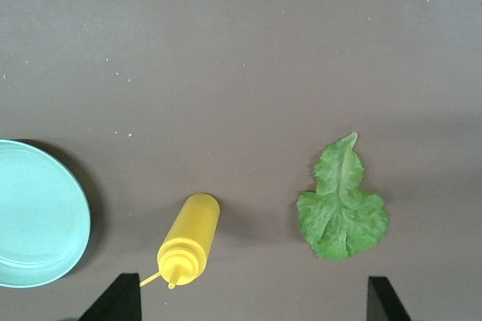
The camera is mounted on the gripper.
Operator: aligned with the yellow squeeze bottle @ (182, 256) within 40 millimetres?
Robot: no
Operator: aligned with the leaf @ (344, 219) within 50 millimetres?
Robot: no
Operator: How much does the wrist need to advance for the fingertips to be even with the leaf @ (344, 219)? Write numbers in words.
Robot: three hundred thirty-one millimetres
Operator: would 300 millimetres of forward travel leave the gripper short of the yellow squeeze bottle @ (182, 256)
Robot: no
